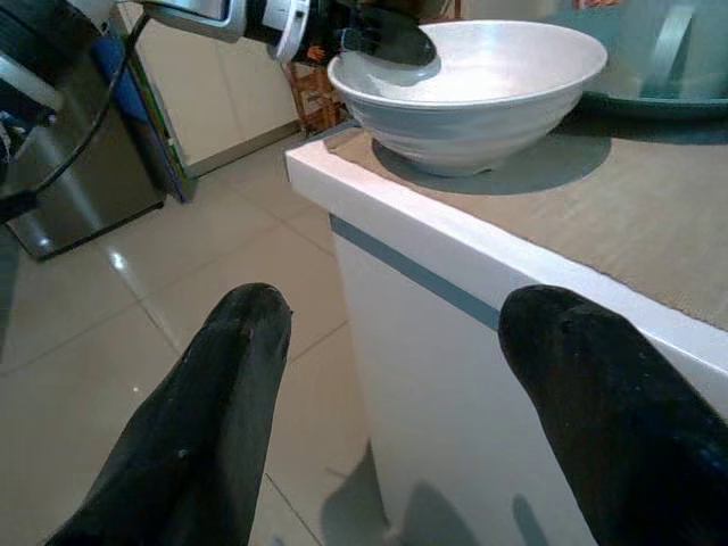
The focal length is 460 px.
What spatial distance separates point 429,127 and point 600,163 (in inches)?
4.83

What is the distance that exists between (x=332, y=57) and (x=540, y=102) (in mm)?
156

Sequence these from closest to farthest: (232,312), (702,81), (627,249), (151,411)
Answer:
(151,411) < (232,312) < (627,249) < (702,81)

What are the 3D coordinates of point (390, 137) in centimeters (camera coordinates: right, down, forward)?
(1.5, -7.4, 26.6)

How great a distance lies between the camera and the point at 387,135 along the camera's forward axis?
0.27 meters

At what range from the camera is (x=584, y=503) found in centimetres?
7.5

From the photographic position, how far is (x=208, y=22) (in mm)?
290

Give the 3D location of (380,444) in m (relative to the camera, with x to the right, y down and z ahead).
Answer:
(0.023, 0.251, 0.650)

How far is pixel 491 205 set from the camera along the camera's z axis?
265 millimetres

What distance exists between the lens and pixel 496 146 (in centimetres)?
25.1

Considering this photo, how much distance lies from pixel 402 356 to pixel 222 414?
366mm

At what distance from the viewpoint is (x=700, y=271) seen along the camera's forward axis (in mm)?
208

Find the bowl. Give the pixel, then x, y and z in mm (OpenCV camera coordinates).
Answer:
(478, 74), at (83, -139, 334)

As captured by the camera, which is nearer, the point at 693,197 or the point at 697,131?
the point at 693,197

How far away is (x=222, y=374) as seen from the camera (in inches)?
2.65

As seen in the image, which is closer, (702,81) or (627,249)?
(627,249)

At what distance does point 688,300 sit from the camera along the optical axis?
0.20m

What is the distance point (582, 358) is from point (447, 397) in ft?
1.08
